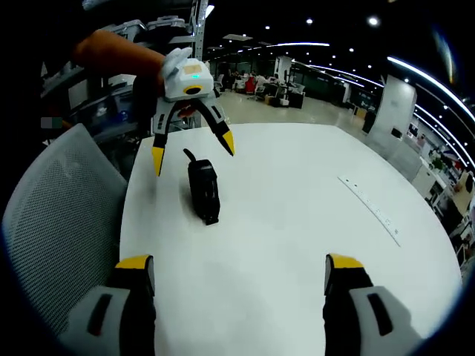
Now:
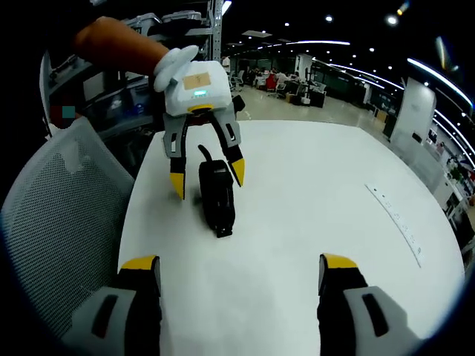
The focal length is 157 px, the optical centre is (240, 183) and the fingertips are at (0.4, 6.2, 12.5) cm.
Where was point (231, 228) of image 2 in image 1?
[217, 216]
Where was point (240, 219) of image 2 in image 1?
[225, 210]
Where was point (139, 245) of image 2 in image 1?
[133, 244]
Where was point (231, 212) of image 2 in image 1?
[216, 202]
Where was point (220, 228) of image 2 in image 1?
[208, 216]
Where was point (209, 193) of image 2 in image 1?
[198, 187]
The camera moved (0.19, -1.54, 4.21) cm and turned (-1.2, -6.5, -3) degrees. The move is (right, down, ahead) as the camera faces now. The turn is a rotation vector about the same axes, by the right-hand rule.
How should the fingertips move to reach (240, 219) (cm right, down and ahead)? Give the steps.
Same point in image 1: (225, 210)
Lens distortion: small
With the camera's turn undone = (225, 210) rotated by (1.2, 6.5, 3) degrees = (242, 206)
Disparity in y = 206 - 219 = -13 px
Pixels from centre = 206 - 183 = 23 px
Depth = (focal length * move down - pixels from centre * move ahead) / disparity = (157 * (-1.54) - 23 * 4.21) / (-13) = (-241.78 - 96.83) / (-13) = -338.61 / (-13) = 26.0 cm
Right of the camera: about 0.1 cm
Down from the camera: about 6.1 cm
From the fingertips = (right, down, depth) - fingertips = (0.1, 6.1, 26.0) - (0.4, 6.2, 12.5) = (-0.3, -0.1, 13.5) cm
Between the fingers? no
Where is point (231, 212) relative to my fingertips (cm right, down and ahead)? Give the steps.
Same point in image 1: (216, 202)
Lens distortion: small
With the camera's turn undone = (216, 202) rotated by (1.2, 6.5, 3) degrees = (233, 198)
Disparity in y = 198 - 212 = -14 px
Pixels from centre = 198 - 183 = 15 px
Depth = (focal length * move down - pixels from centre * move ahead) / disparity = (157 * (-1.54) - 15 * 4.21) / (-14) = (-241.78 - 63.15) / (-14) = -304.93 / (-14) = 21.8 cm
Right of the camera = (x - centre x) * depth / focal length = (231 - 240) * 21.8 / 157 = -1.2 cm
Down from the camera = (y - centre y) * depth / focal length = (212 - 183) * 21.8 / 157 = 4.0 cm
From the fingertips = (right, down, depth) - fingertips = (-1.2, 4.0, 21.8) - (0.4, 6.2, 12.5) = (-1.6, -2.2, 9.3) cm
Between the fingers? no
